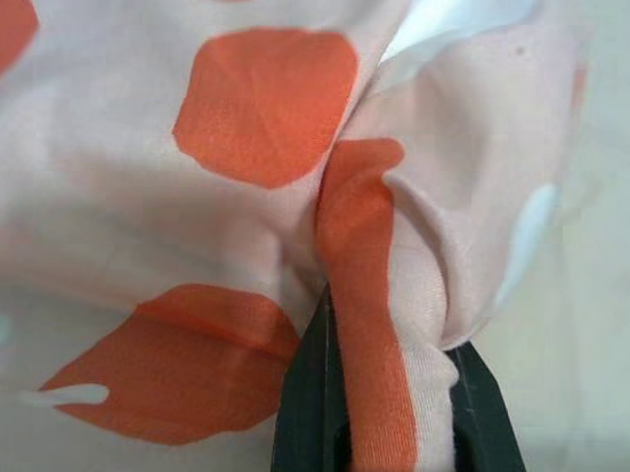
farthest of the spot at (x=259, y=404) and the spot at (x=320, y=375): the spot at (x=259, y=404)
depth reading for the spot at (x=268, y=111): 8.8 centimetres
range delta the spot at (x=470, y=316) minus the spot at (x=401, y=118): -2.2 centimetres
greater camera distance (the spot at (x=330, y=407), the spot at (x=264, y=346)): the spot at (x=264, y=346)
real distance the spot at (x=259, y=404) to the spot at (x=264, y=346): 1.2 centimetres
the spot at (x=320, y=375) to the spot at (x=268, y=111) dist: 4.9 centimetres
